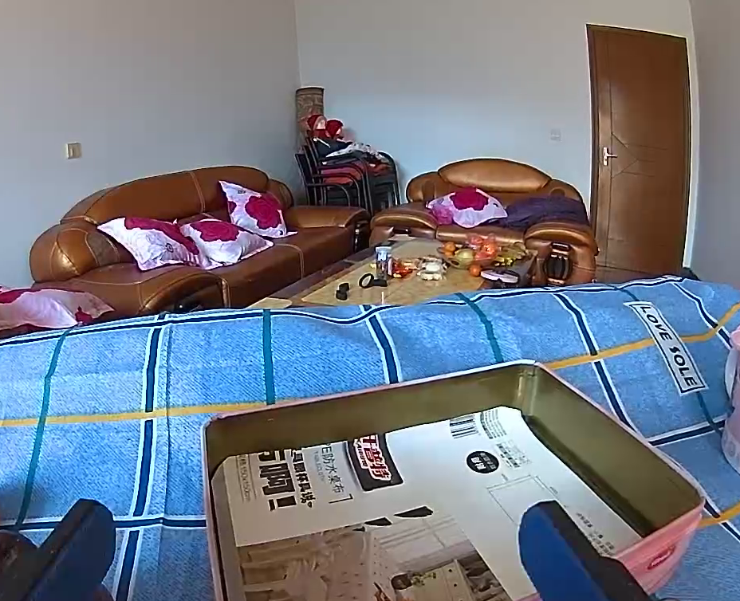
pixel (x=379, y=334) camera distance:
33.9 cm
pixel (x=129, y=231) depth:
209.0 cm
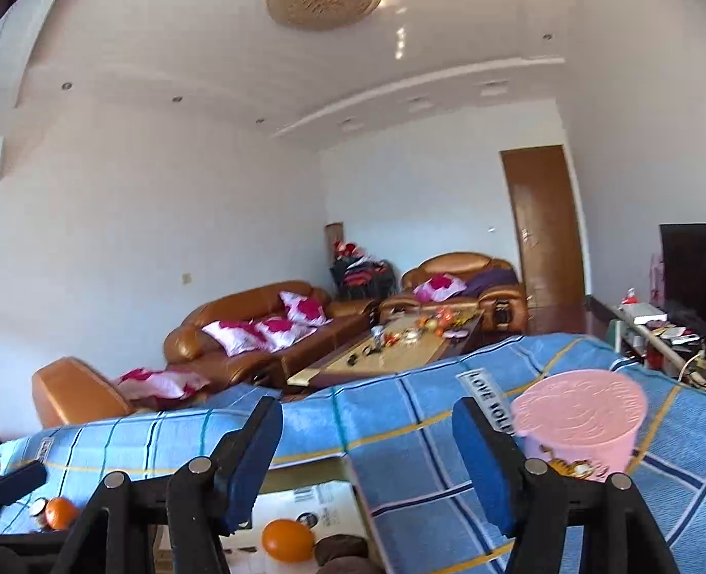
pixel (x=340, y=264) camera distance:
413.3 cm
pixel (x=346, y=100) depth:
331.0 cm
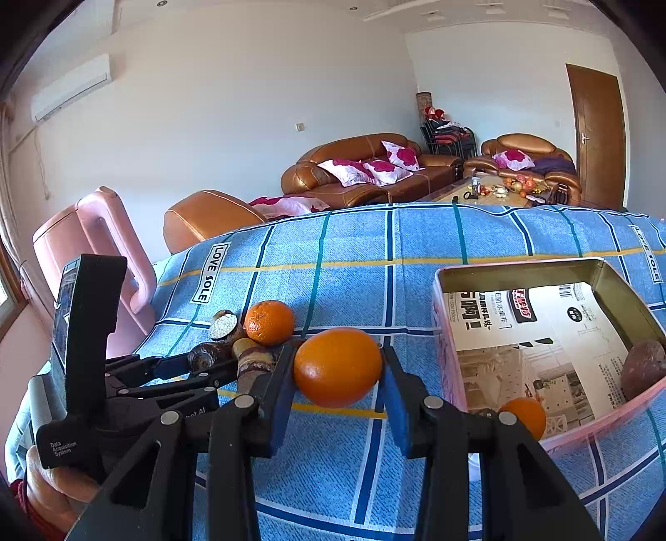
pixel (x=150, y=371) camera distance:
16.2 cm
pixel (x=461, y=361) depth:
16.9 cm
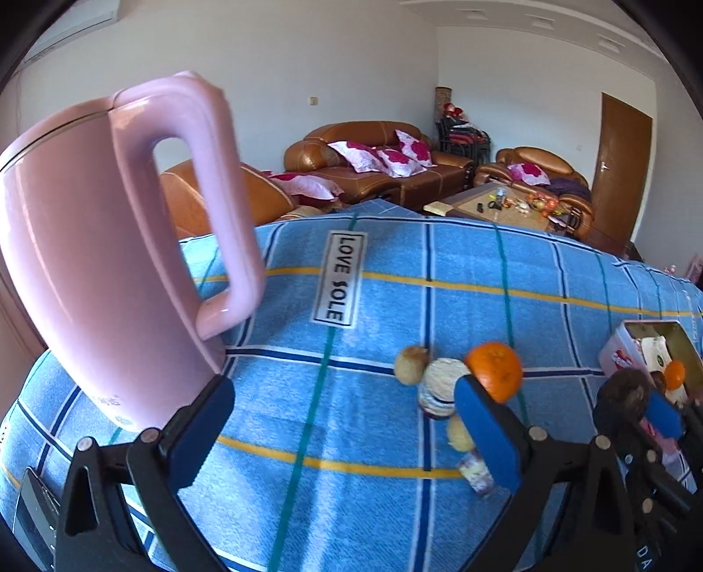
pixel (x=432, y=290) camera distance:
22.6 cm
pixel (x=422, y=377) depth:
17.1 cm
